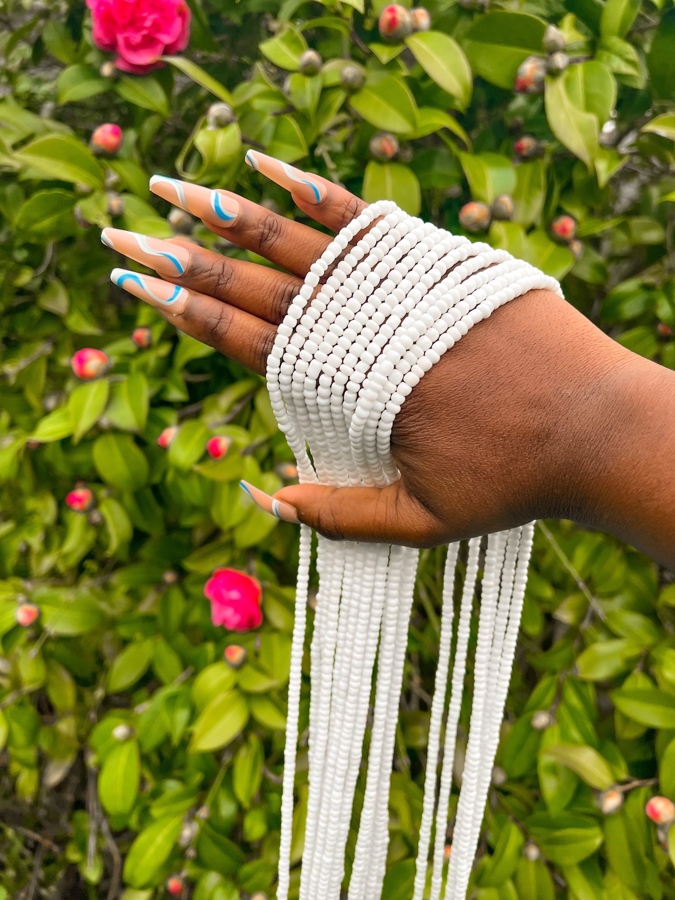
**Question:** the depth at the long acrylic nail at 197,200 (inches)?
**Answer:** About 9.3 inches.

**Question:** How far does the french manicure nail at 147,251 lie from the point of view of this shot (inches)?
**Answer:** About 9.4 inches.

**Question:** Okay, how far behind the spot at 609,52 does the spot at 539,590 sit (inches)?
**Answer:** About 2.0 inches.

